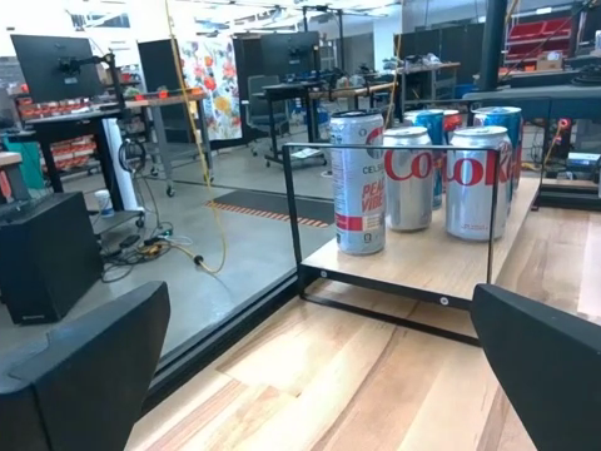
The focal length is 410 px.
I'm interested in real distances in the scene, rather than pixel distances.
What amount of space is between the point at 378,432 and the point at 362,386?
0.155 ft

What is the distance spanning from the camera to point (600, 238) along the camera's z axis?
53.6 centimetres

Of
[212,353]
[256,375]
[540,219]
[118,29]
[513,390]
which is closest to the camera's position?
[513,390]

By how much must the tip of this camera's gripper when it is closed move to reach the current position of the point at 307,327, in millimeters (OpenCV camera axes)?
(1, 83, 298)

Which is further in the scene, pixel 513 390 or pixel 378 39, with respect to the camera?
pixel 378 39

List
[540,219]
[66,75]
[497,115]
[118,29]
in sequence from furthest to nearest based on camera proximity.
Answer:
[118,29] → [66,75] → [540,219] → [497,115]

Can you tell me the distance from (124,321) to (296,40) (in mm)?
4667

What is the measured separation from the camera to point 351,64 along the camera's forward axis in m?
4.38

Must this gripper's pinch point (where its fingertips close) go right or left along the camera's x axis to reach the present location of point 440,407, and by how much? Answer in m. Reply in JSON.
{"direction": "right", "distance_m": 0.096}

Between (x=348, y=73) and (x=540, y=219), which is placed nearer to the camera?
(x=540, y=219)

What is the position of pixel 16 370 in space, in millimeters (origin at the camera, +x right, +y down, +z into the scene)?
(-43, 22, 59)

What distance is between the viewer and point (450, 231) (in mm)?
483

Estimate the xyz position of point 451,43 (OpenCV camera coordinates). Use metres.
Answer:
(1.494, -1.808, 4.078)

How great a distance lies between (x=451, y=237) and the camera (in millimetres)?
484

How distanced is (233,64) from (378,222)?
457.5cm

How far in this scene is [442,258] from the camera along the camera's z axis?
1.428 feet

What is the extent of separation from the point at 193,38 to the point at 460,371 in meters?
4.89

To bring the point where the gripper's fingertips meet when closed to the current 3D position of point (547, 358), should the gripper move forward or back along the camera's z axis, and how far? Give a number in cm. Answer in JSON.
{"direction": "back", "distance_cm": 2.7}

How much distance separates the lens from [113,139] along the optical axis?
101.35 inches

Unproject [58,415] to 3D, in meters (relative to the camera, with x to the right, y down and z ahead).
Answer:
(-0.037, 0.029, 0.060)

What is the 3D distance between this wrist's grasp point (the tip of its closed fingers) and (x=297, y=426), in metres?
0.22

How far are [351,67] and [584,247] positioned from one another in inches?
166.78

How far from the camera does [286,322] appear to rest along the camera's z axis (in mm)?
421

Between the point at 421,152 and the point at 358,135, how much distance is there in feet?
0.32

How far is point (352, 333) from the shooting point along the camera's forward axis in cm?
39.2

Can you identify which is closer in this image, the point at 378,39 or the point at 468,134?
the point at 468,134

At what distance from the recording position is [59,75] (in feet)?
6.82
